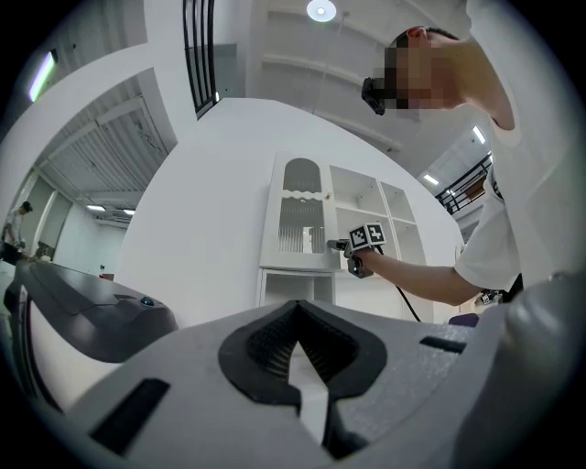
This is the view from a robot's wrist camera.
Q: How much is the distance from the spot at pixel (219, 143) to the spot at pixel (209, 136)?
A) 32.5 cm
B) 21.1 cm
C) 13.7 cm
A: B
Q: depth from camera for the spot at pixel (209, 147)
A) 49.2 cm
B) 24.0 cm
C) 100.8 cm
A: C
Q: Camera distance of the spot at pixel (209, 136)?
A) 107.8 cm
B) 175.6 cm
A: A
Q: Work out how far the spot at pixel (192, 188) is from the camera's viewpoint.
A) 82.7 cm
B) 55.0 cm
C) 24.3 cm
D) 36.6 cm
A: A
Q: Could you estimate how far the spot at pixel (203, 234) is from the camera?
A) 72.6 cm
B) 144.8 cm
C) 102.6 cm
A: A
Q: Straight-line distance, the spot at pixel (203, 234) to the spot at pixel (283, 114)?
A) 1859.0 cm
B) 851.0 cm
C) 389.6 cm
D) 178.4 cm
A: D
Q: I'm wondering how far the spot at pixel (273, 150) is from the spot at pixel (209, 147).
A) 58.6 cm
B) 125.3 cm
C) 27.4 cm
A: A
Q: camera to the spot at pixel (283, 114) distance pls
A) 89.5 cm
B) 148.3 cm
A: B
